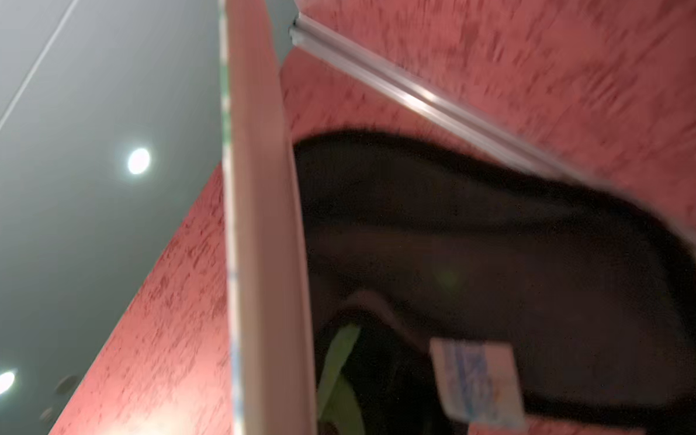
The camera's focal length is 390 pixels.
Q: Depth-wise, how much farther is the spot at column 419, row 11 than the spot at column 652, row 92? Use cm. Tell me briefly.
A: Approximately 8.5 centimeters.
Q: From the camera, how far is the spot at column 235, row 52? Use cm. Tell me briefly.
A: I'd say 6.7 centimeters.
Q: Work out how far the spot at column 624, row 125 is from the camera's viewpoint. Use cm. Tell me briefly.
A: I'd estimate 47.7 centimeters.
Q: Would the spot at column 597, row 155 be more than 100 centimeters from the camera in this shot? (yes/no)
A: no
